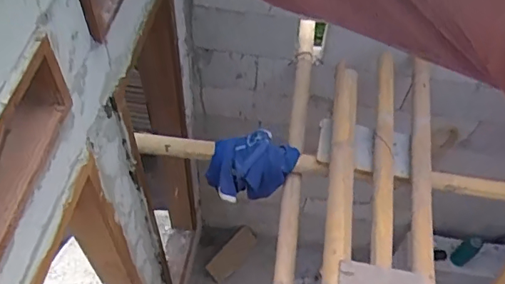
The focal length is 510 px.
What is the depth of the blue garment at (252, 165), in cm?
165.1
